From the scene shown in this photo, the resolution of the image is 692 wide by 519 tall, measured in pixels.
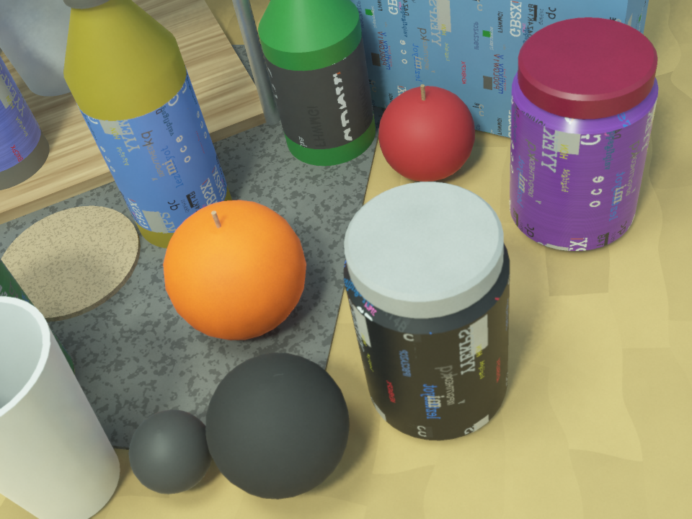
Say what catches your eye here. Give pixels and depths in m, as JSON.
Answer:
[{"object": "coaster", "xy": [73, 259], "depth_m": 0.508}, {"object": "jar", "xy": [430, 307], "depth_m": 0.318}]

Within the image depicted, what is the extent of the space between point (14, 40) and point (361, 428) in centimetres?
37.6

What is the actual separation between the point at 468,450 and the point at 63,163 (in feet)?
1.131

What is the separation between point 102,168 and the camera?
554 millimetres

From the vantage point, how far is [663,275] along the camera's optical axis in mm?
447

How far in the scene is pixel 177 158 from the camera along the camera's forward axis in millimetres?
458

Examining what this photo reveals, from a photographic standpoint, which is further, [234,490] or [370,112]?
[370,112]

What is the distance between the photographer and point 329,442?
356 millimetres

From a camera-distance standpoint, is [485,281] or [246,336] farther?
[246,336]

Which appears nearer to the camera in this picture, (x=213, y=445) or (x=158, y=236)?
(x=213, y=445)

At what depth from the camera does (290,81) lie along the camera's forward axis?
48.8cm

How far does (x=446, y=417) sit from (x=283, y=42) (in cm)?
23.5

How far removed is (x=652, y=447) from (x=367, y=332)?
5.99 inches

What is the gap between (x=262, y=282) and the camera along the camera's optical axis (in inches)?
16.10

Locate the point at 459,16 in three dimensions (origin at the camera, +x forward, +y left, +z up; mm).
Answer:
(478, -67, 143)

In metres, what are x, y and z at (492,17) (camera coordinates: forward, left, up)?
(0.467, -0.084, 0.139)

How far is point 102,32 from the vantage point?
1.326 ft

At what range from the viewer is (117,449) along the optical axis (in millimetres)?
424
